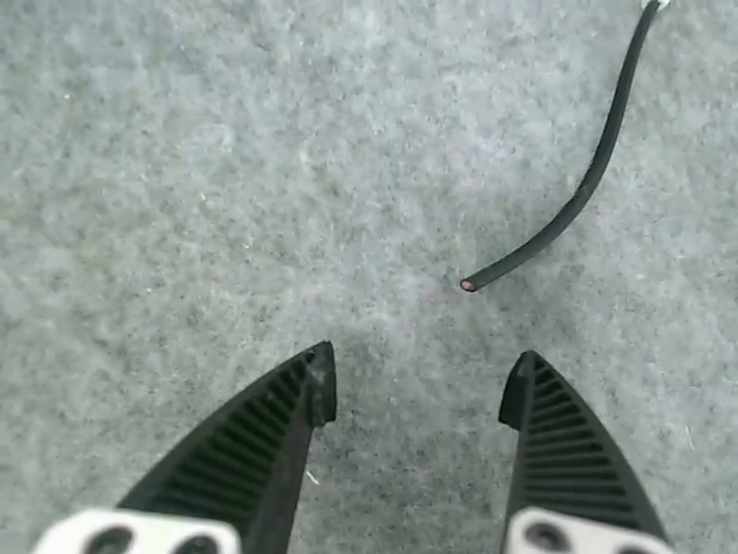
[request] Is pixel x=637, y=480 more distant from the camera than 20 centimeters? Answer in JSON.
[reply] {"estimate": false}
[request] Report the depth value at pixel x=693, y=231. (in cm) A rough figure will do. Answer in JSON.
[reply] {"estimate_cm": 18}
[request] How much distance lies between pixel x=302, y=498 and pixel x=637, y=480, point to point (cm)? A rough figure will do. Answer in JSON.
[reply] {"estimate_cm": 9}
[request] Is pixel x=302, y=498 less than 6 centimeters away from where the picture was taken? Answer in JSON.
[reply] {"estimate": false}
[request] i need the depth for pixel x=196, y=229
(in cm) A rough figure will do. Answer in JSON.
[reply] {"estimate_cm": 14}
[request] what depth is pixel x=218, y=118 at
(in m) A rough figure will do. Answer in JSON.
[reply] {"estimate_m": 0.14}
